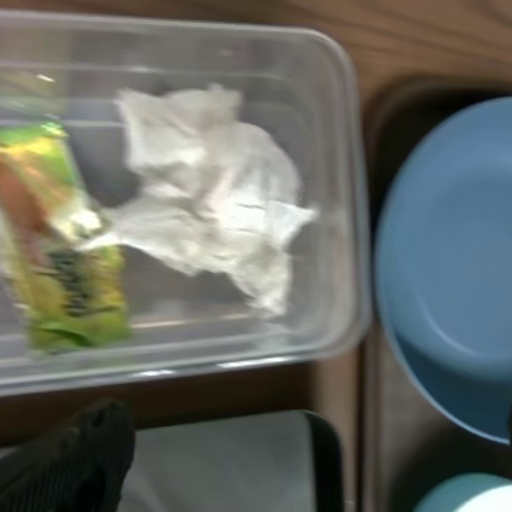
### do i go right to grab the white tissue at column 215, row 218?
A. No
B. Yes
A. No

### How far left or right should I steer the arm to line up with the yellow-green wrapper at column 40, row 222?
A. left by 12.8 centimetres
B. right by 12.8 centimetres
A. left by 12.8 centimetres

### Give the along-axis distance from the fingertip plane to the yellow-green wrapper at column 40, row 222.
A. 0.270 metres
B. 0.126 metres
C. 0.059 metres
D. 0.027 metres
B. 0.126 metres

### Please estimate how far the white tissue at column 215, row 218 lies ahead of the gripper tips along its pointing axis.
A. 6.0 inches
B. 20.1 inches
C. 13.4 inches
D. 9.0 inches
A. 6.0 inches

